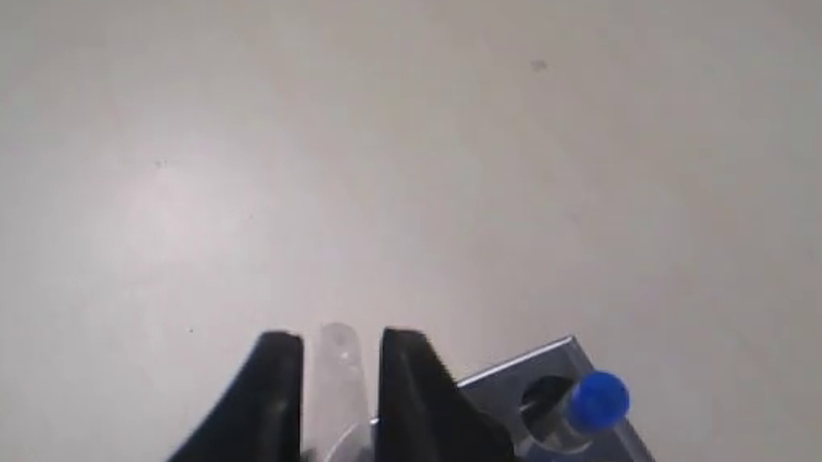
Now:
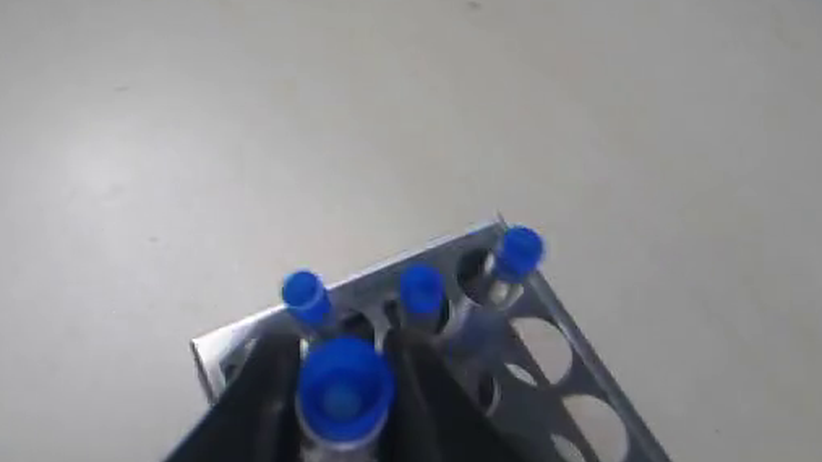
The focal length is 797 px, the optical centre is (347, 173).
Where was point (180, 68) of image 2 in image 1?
[223, 139]
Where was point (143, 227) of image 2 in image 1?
[176, 320]
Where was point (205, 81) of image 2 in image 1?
[248, 154]
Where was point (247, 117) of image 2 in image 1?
[291, 194]
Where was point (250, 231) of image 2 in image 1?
[290, 326]
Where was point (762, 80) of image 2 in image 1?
out of view
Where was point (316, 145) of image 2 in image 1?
[365, 227]
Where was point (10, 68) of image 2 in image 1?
[48, 140]
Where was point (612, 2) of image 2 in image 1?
[696, 63]
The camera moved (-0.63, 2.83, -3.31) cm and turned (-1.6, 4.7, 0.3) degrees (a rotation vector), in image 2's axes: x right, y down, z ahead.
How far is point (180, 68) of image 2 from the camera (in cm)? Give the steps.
Same point in image 1: (223, 139)
Lens distortion: small
With the camera's turn undone = (223, 139) rotated by (1.6, -4.7, -0.3) degrees = (155, 117)
Shift in y = 117 − 68 = 49 px
Pixels from centre = 117 − 173 = -56 px
Depth = (focal length × move down − pixels from centre × move ahead) / shift = (797 × 2.83 − (-56) × (-3.31)) / 49 = (2255.51 − 185.36) / 49 = 2070.15 / 49 = 42.2 cm
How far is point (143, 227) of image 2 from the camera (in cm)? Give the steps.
Same point in image 1: (176, 320)
Lens distortion: small
With the camera's turn undone = (176, 320) rotated by (1.6, -4.7, -0.3) degrees = (108, 301)
Shift in y = 301 − 227 = 74 px
Pixels from centre = 301 − 173 = 128 px
Depth = (focal length × move down − pixels from centre × move ahead) / shift = (797 × 2.83 − 128 × (-3.31)) / 74 = (2255.51 − (-423.68)) / 74 = 2679.19 / 74 = 36.2 cm
